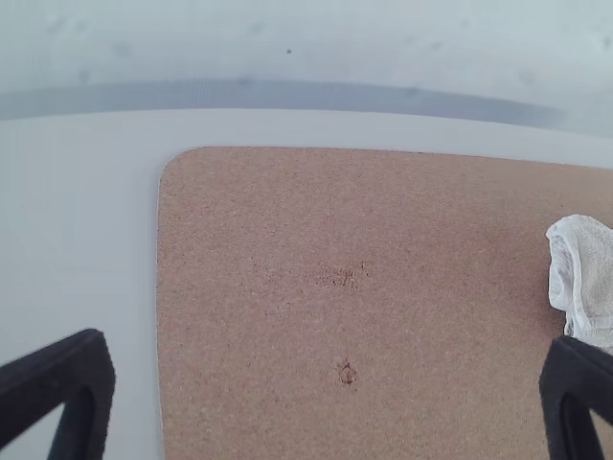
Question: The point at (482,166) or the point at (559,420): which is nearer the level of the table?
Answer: the point at (482,166)

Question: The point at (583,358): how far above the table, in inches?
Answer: approx. 10.0 inches

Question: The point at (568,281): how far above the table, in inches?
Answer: approx. 1.5 inches

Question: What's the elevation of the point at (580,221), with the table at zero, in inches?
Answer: approx. 1.8 inches

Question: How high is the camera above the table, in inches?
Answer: approx. 12.6 inches

